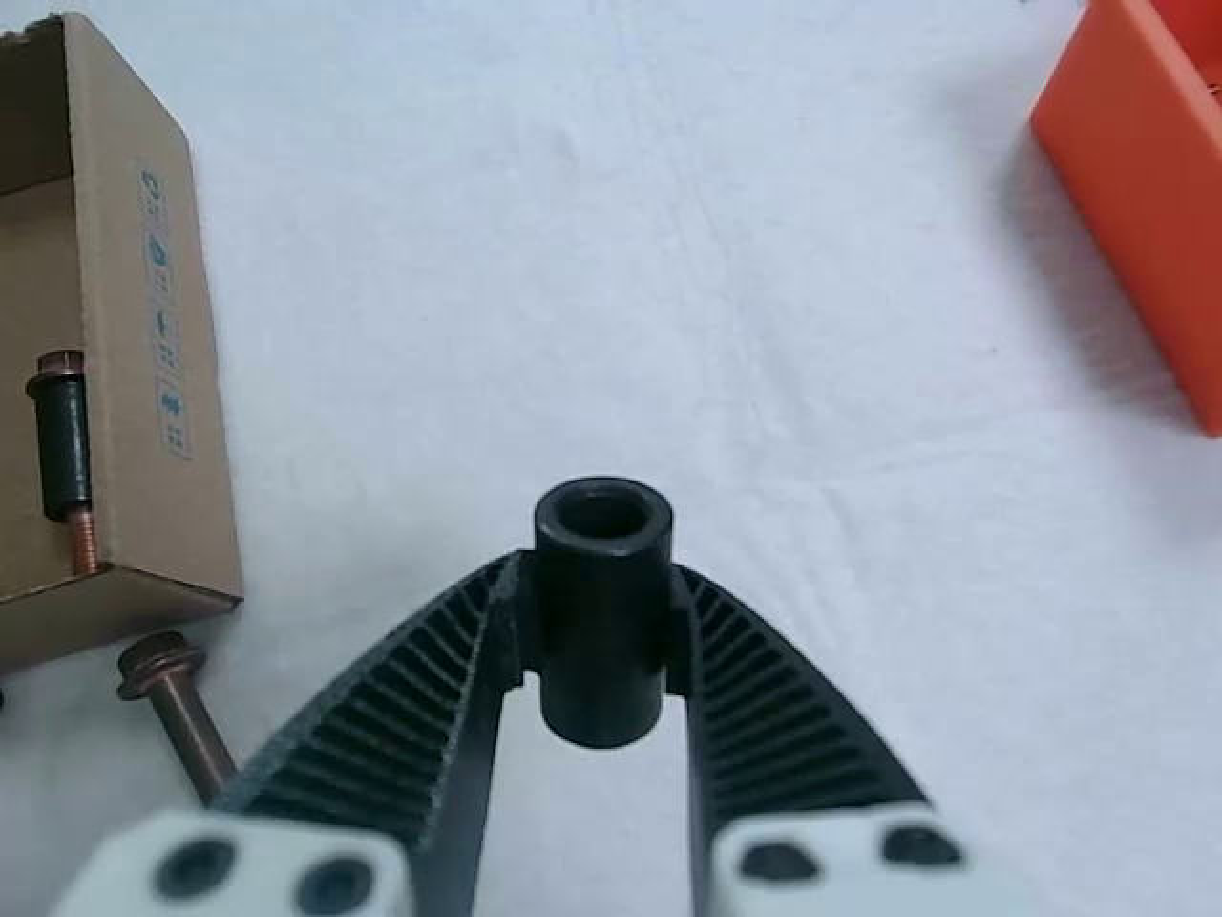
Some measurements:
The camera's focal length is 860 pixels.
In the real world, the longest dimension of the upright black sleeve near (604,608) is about 4.3 centimeters.
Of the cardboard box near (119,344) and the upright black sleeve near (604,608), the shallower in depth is the upright black sleeve.
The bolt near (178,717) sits 20.7 centimeters from the camera.
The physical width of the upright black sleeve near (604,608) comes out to 2.0 centimeters.
